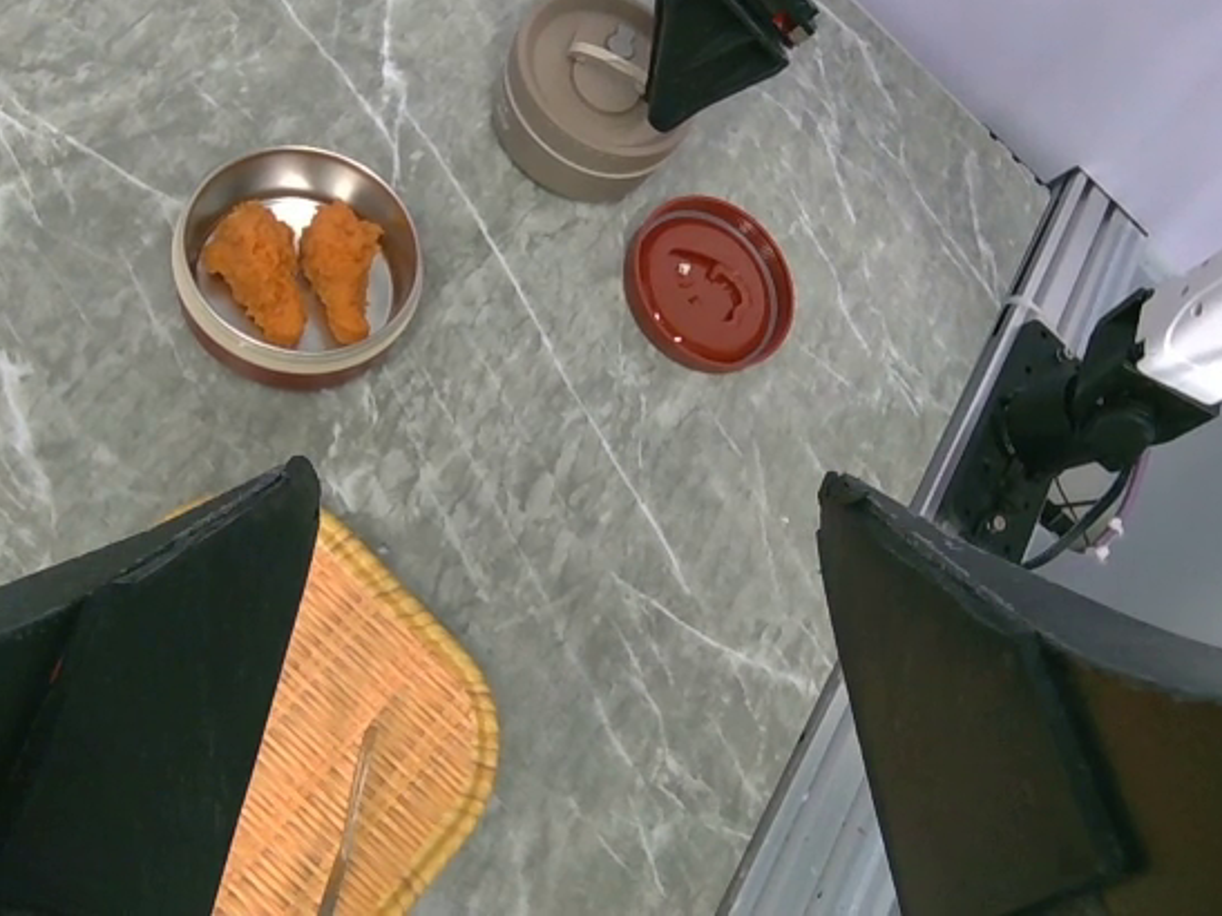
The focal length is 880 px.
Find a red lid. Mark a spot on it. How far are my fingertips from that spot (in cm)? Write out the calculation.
Where the fingertips would meet: pixel (565, 489), depth ≈ 14.9 cm
Red lid: pixel (709, 282), depth ≈ 56.7 cm
Ahead = object depth - fingertip depth = 56.7 - 14.9 = 41.8 cm
Right of the fingertips ≈ 7.6 cm
Down from the fingertips ≈ -8.4 cm
Total distance = sqrt(ahead^2 + right^2 + down^2) = sqrt(41.8^2 + 7.6^2 + (-8.4)^2) = 43.3 cm
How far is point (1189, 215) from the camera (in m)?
0.757
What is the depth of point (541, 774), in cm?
43.9
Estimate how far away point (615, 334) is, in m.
0.533
